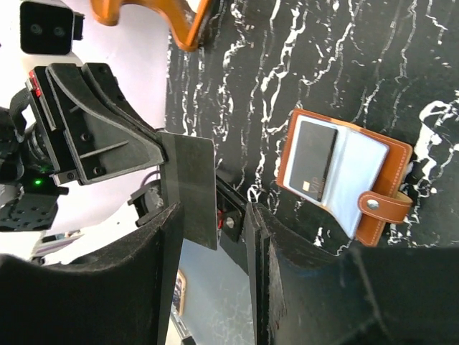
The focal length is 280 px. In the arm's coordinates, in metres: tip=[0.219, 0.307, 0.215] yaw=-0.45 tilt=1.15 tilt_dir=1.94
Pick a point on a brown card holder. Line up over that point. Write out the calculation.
Brown card holder: at (383, 205)
Going straight down, the gripper lands at: (386, 174)
Gap right in the image ≈ 0.008 m
Gap up in the image ≈ -0.023 m
Image right, in the arm's axes = (cos(yaw), sin(yaw)) = (cos(-0.45), sin(-0.45)) = (0.900, -0.435)
Image up, in the arm's axes = (-sin(yaw), cos(yaw)) = (0.435, 0.900)
Move = gap right × image right + gap up × image up = 0.008 × (0.900, -0.435) + (-0.023) × (0.435, 0.900) = (-0.003, -0.024) m
Goal = tip + move = (0.219, 0.307) + (-0.003, -0.024) = (0.216, 0.283) m
Distance to move = √((-0.003)² + (-0.024)²) = 0.024 m
Lined up to begin with (within 0.02 m)? 0.024 ≥ 0.02, so no
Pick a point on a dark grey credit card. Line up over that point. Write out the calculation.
Dark grey credit card: at (313, 152)
Going straight down, the gripper lands at: (386, 174)
Gap right in the image ≈ -0.095 m
Gap up in the image ≈ 0.006 m
Image right, in the arm's axes = (cos(yaw), sin(yaw)) = (cos(-0.45), sin(-0.45)) = (0.900, -0.435)
Image up, in the arm's axes = (-sin(yaw), cos(yaw)) = (0.435, 0.900)
Move = gap right × image right + gap up × image up = -0.095 × (0.900, -0.435) + 0.006 × (0.435, 0.900) = (-0.083, 0.047) m
Goal = tip + move = (0.219, 0.307) + (-0.083, 0.047) = (0.136, 0.354) m
Distance to move = √((-0.083)² + 0.047²) = 0.095 m
Lined up to begin with (within 0.02 m)? 0.095 ≥ 0.02, so no
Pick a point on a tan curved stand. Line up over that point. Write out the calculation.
Tan curved stand: at (105, 10)
Going straight down, the gripper lands at: (386, 174)
Gap right in the image ≈ -0.394 m
Gap up in the image ≈ 0.211 m
Image right, in the arm's axes = (cos(yaw), sin(yaw)) = (cos(-0.45), sin(-0.45)) = (0.900, -0.435)
Image up, in the arm's axes = (-sin(yaw), cos(yaw)) = (0.435, 0.900)
Move = gap right × image right + gap up × image up = -0.394 × (0.900, -0.435) + 0.211 × (0.435, 0.900) = (-0.263, 0.361) m
Goal = tip + move = (0.219, 0.307) + (-0.263, 0.361) = (-0.044, 0.668) m
Distance to move = √((-0.263)² + 0.361²) = 0.447 m
Lined up to begin with (within 0.02 m)? 0.447 ≥ 0.02, so no
